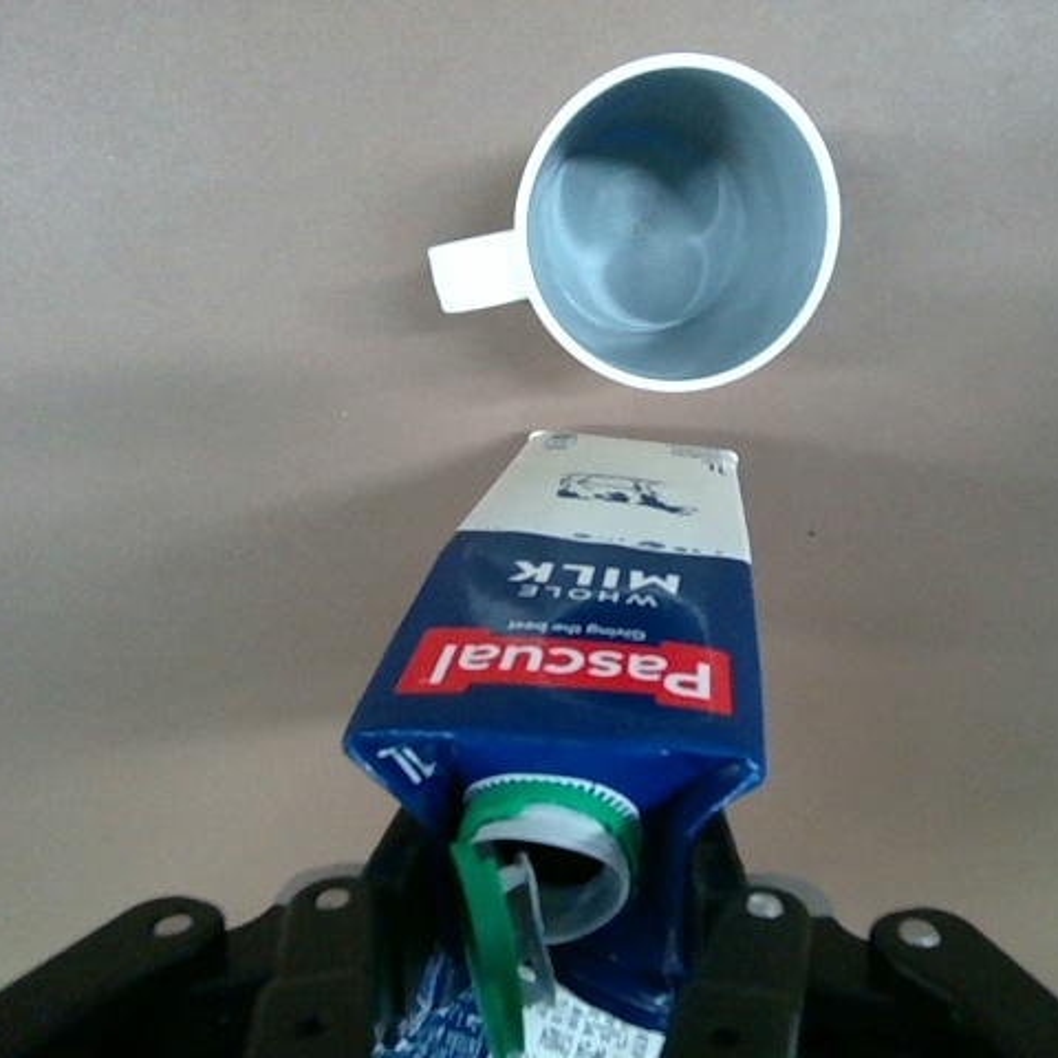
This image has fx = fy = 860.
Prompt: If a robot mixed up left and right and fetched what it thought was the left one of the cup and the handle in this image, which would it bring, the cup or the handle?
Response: The cup

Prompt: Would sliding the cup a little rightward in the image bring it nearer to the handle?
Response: No

